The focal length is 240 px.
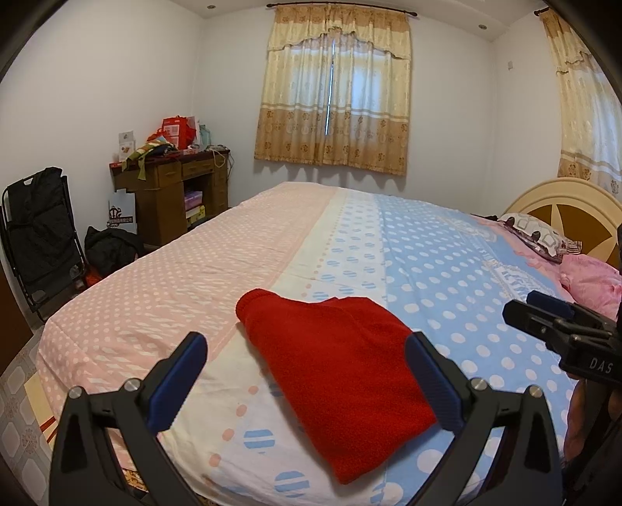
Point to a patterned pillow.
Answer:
(537,234)

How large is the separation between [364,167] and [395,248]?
65.69 inches

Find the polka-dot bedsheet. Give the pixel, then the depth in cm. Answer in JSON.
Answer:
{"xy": [447, 253], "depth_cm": 64.7}

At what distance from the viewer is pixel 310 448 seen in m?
0.169

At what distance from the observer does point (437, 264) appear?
0.571 m

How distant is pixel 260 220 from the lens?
28.65 inches

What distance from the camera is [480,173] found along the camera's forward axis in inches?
69.65

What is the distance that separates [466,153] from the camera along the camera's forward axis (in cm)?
173.7

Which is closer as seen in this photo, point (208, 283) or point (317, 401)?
point (317, 401)

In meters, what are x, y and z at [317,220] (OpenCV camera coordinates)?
(0.047, -0.153, 0.785)

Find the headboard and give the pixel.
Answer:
(572, 202)

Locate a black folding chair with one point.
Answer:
[39,234]

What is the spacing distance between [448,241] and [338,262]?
51.2 cm

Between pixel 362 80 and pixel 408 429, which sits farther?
pixel 362 80

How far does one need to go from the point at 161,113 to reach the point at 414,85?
2.465 m

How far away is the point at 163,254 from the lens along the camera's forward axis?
0.474m

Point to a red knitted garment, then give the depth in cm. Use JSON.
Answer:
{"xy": [338, 382], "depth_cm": 18.9}

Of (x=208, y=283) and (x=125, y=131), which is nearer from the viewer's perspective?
(x=208, y=283)

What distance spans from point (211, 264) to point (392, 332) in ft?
1.212

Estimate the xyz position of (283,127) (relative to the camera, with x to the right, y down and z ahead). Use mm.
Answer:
(-192, -1325, 1991)

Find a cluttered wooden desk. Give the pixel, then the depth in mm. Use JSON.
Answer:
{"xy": [171, 187], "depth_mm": 1518}

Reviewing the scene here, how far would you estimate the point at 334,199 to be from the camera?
1108mm

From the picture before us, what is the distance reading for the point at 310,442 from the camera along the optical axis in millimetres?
176
